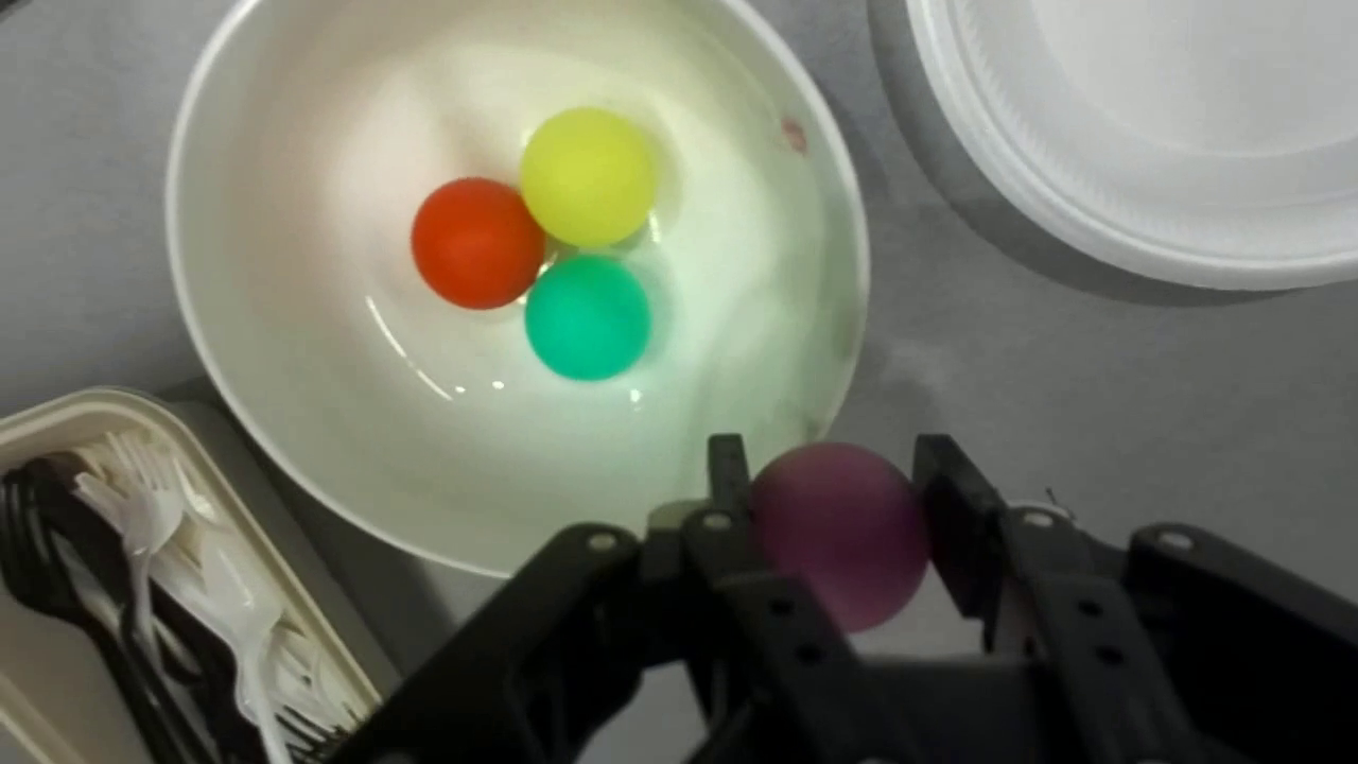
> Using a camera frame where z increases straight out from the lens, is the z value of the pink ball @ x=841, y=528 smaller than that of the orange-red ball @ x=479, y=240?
yes
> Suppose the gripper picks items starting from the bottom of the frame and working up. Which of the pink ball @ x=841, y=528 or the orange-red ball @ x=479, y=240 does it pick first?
the pink ball
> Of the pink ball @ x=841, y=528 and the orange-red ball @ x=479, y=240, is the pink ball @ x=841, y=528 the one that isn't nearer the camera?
no
